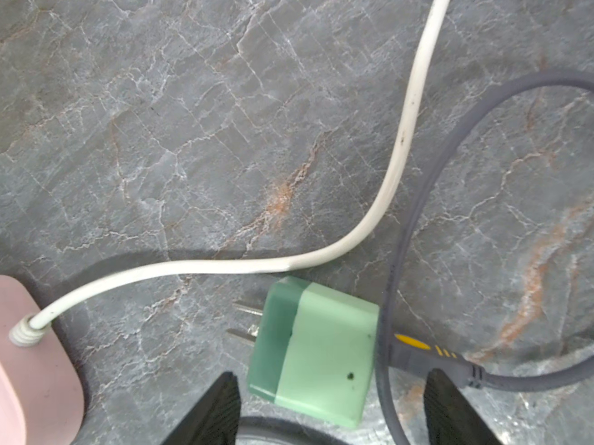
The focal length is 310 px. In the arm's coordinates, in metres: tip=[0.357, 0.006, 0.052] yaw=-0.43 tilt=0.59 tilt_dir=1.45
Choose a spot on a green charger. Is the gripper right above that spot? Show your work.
Green charger: at (323, 350)
Spot straight below the gripper: (335, 376)
Gap right in the picture ≈ -0.005 m
Gap up in the picture ≈ 0.008 m
Picture right, in the arm's axes = (cos(yaw), sin(yaw)) = (cos(-0.43), sin(-0.43)) = (0.909, -0.417)
Picture up, in the arm's axes = (-sin(yaw), cos(yaw)) = (0.417, 0.909)
Move = gap right × picture right + gap up × picture up = -0.005 × (0.909, -0.417) + 0.008 × (0.417, 0.909) = (-0.001, 0.009) m
New position = tip + move = (0.357, 0.006) + (-0.001, 0.009) = (0.356, 0.015) m
Distance to move = √((-0.001)² + 0.009²) = 0.009 m
Lined up (within 0.02 m)? 0.009 < 0.02, so yes
